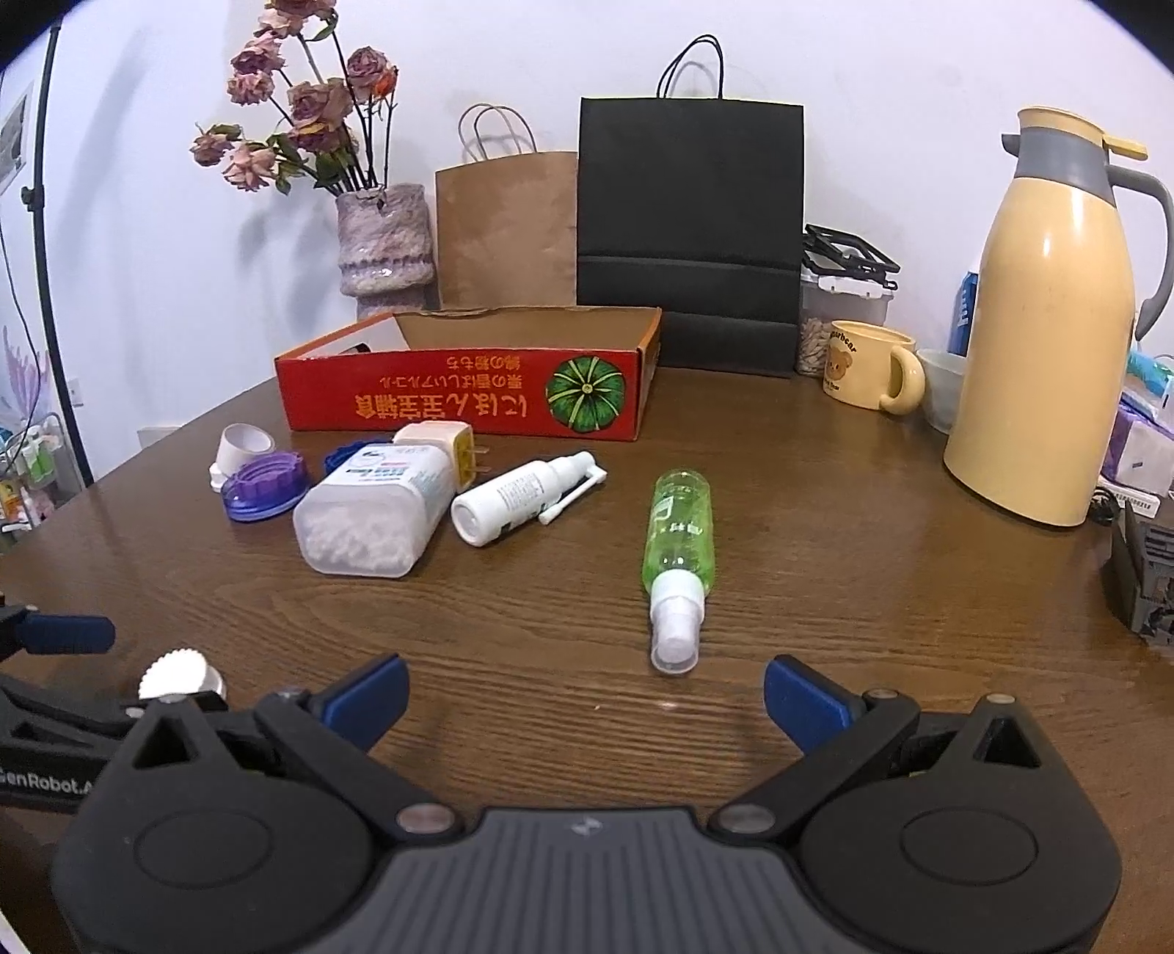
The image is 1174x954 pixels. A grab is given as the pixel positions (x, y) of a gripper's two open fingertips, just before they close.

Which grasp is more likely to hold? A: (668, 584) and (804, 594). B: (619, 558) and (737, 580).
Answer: B

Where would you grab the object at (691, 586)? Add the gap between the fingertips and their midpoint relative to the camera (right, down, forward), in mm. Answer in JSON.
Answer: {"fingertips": [[621, 568], [731, 576]], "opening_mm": 52, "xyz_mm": [40, 20, 252]}

